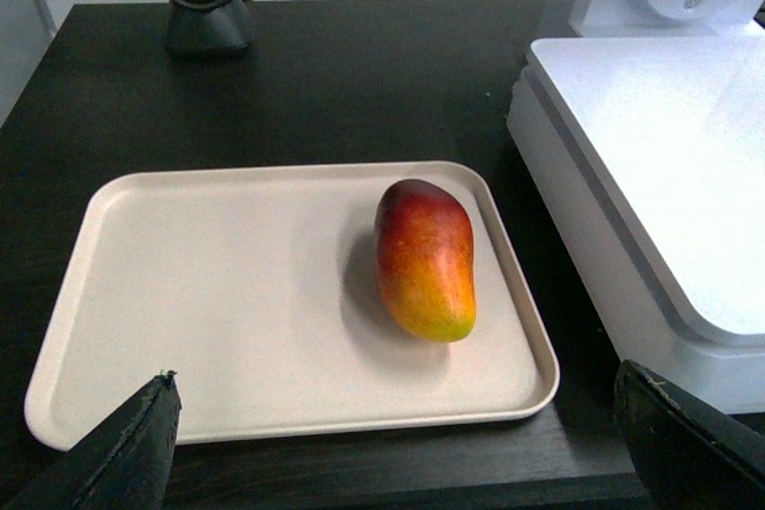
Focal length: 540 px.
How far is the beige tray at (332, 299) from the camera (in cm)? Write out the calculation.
True size ≈ 30.3 cm
Endpoints: (52, 314), (529, 290)
Apparent size = √((529 − 52)² + (314 − 290)²) = 478 px
Distance from the camera = focal length × true size / apparent size = 540 × 30.3 / 478 = 34.2 cm
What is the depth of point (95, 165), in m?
0.452
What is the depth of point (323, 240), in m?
0.394
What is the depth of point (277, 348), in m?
0.334
